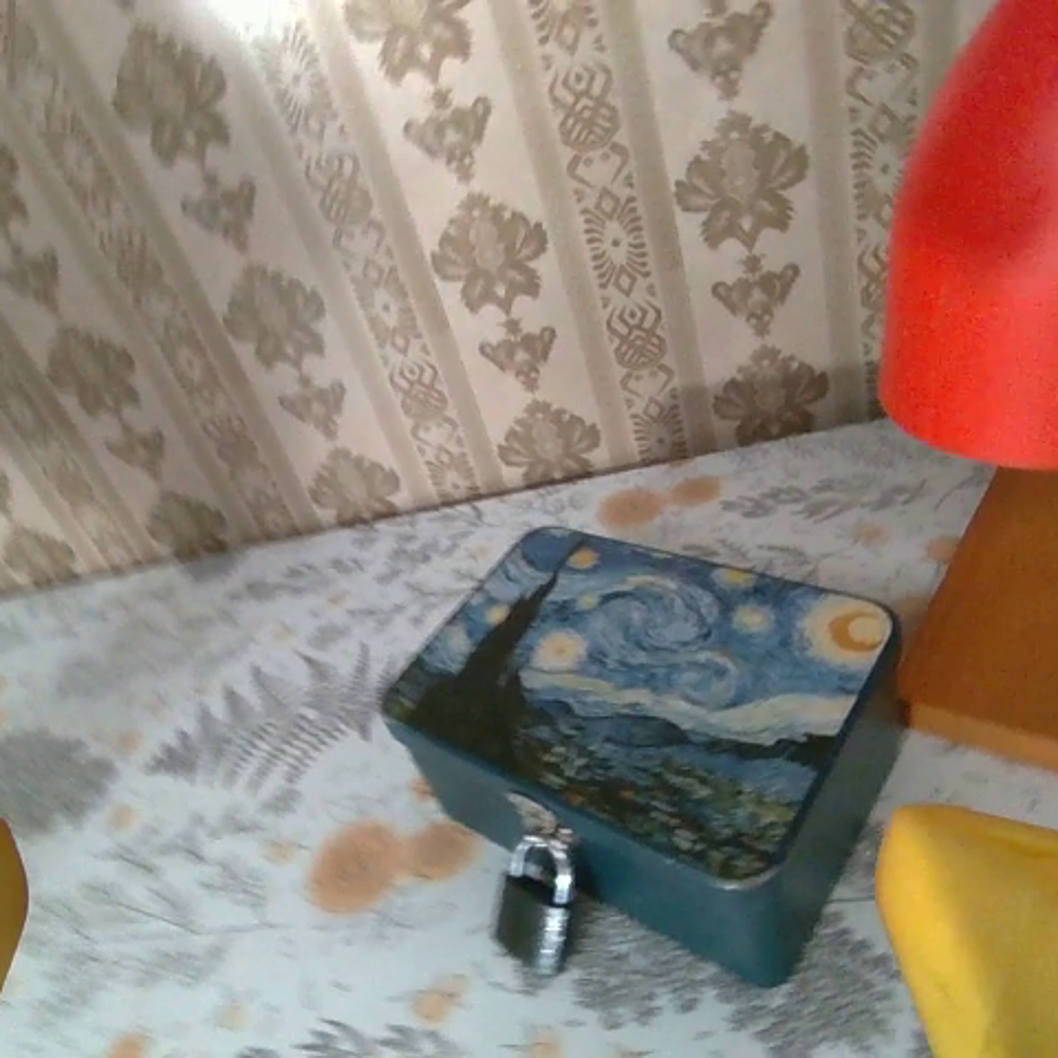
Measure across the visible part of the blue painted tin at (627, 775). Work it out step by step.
Physical span ≈ 14.5 cm
Edges: (600, 900), (677, 554)
Span in the image = √((677 − 600)² + (900 − 554)²) = 354 px
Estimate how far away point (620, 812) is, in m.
0.289
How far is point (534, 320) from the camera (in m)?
0.523
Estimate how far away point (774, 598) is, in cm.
33.8
